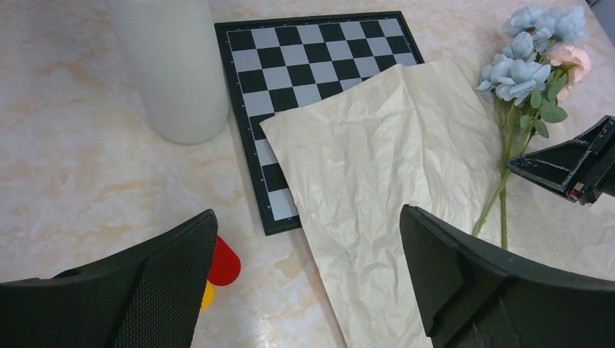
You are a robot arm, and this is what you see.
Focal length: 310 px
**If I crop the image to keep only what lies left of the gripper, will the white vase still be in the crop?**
Yes.

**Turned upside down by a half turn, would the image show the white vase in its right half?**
Yes.

